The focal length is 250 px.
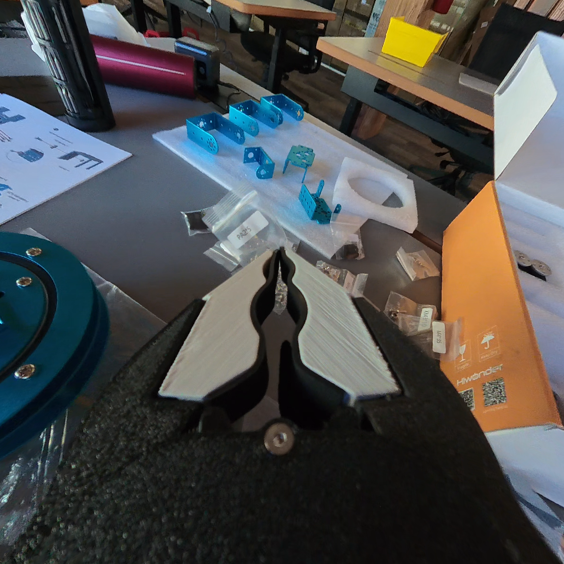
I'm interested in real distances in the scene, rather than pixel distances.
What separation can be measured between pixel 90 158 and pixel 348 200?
32.9cm

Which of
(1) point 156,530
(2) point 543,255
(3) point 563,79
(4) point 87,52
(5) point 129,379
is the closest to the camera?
(1) point 156,530

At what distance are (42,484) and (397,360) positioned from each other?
203 millimetres

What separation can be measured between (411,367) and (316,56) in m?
2.640

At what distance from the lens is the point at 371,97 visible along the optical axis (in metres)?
0.998

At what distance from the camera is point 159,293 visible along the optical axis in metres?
0.226

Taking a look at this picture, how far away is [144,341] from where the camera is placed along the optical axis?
0.200 m

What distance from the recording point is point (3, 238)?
0.475 ft

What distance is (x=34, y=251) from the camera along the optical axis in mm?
143

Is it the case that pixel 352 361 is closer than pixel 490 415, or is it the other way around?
pixel 352 361

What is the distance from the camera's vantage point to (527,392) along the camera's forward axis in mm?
149

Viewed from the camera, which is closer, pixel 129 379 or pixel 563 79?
pixel 129 379

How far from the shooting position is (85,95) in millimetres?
313

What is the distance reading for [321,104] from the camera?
263.7cm

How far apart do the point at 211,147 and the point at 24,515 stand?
0.383 meters

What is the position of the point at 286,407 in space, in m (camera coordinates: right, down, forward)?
(0.004, 0.092, 0.191)

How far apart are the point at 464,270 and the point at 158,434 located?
310mm

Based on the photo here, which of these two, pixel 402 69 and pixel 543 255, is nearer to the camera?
pixel 543 255

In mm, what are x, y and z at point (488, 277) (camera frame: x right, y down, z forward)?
(184, -4, 226)

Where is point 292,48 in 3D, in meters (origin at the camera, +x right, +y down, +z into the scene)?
(0.082, -1.864, 1.987)

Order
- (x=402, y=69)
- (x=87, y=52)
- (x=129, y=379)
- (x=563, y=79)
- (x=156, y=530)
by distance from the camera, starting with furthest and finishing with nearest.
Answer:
1. (x=402, y=69)
2. (x=563, y=79)
3. (x=87, y=52)
4. (x=129, y=379)
5. (x=156, y=530)

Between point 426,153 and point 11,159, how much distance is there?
2.957 meters

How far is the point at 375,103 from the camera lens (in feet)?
3.293
